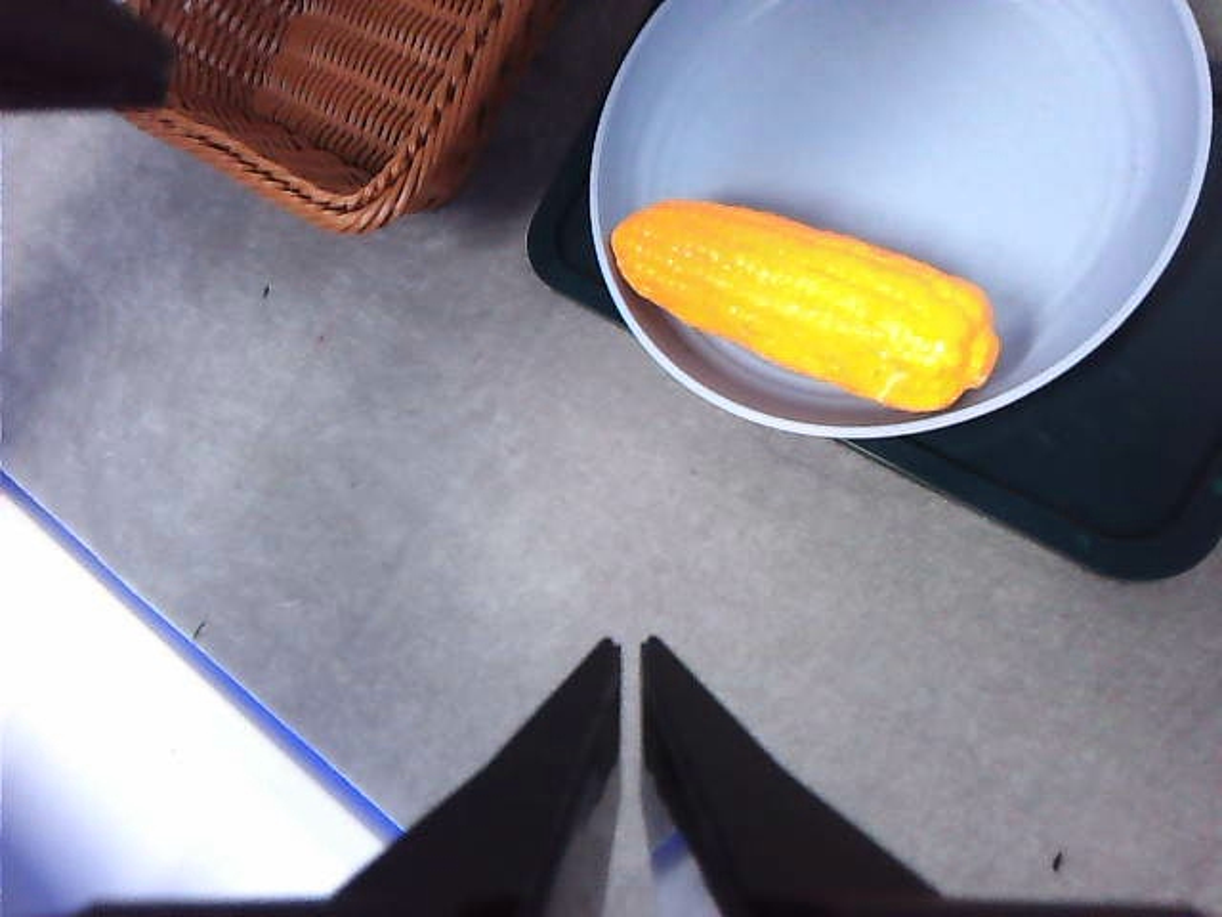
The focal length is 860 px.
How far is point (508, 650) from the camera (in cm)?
33.3
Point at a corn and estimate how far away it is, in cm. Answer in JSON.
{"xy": [850, 314], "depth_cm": 26.1}
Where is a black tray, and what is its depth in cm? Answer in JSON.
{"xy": [1100, 467], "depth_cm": 27.4}
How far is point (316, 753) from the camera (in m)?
0.354
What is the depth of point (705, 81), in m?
0.336
